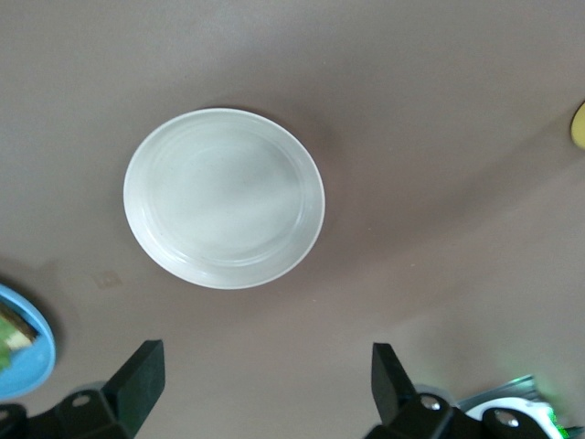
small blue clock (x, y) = Not in this picture
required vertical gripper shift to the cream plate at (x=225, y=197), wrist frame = 6.0 centimetres up
